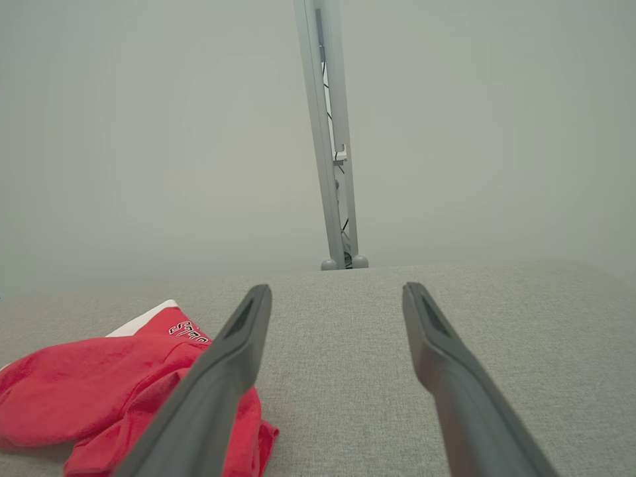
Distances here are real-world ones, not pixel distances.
<question>Could you work out the distance between pixel x=315, y=373 and pixel x=94, y=272?</question>
<answer>roughly 82.3 cm</answer>
<question>am i right that pixel x=76, y=163 is further from camera than pixel x=627, y=340
Return a boolean.</question>
<answer>true</answer>
<question>Pixel x=573, y=224 and pixel x=76, y=163: distance?</question>
<answer>roughly 112.6 cm</answer>
<question>So how far away from us is pixel x=573, y=224 in this picture?</question>
<answer>roughly 70.4 cm</answer>
<question>Work out how far pixel x=183, y=423 is from pixel x=627, y=340.</question>
<answer>roughly 40.4 cm</answer>
<question>From the camera, how far is pixel x=154, y=20?</question>
<answer>roughly 64.5 cm</answer>
<question>Estimate the distance from the camera to pixel x=315, y=373.</question>
<answer>roughly 29.5 cm</answer>
